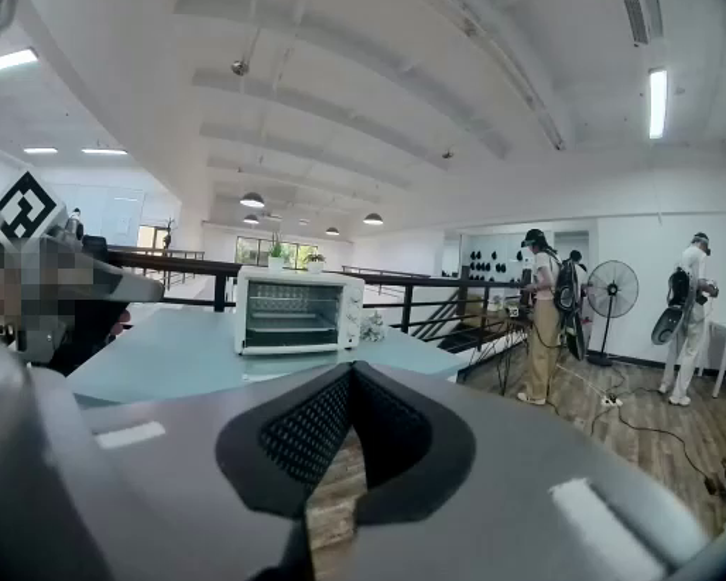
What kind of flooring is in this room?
Wood-look planks

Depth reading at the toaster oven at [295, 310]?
0.90 m

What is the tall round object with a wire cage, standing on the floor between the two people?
Fan

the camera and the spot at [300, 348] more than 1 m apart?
No

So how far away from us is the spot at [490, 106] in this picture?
2.15 m

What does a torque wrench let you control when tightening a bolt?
How much torque is applied

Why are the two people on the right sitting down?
They aren't sitting; both of them are standing.

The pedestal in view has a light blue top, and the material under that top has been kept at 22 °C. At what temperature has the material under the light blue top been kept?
22 °C

